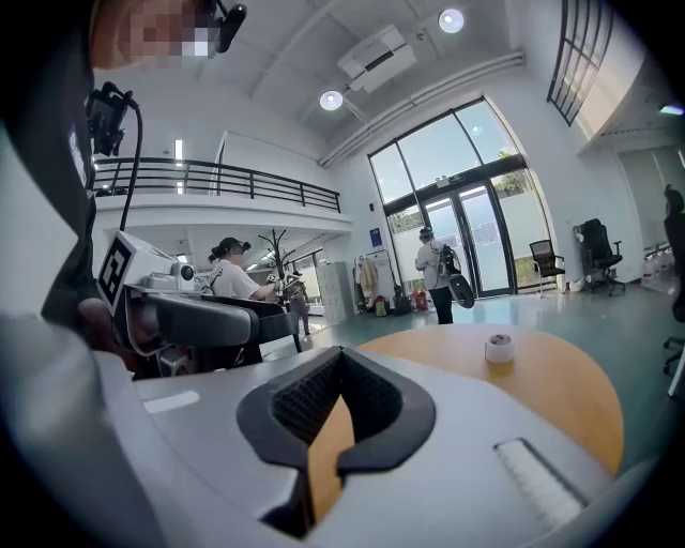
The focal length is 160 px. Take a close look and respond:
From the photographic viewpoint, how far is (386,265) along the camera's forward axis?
3.72 meters

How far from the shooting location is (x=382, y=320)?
3333 mm

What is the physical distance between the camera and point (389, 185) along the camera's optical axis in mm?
3805

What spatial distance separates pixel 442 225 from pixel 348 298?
3.00m

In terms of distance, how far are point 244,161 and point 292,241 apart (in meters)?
2.44

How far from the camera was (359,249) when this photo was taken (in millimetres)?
4276

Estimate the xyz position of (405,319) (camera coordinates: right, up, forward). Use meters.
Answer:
(1.224, -0.985, 3.033)

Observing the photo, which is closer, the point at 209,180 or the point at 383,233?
the point at 209,180

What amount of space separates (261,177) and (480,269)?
492.6 cm

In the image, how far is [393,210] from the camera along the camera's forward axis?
380.9cm

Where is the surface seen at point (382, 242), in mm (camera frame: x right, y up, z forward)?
(941, 657, 3801)

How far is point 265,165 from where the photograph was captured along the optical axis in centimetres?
312.5

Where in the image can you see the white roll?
[500,348]

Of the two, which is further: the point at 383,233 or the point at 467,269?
the point at 383,233

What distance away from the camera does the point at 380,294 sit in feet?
12.76

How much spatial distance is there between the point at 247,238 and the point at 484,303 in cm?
523.2

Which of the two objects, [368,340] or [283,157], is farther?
[283,157]

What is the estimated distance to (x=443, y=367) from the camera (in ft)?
1.51
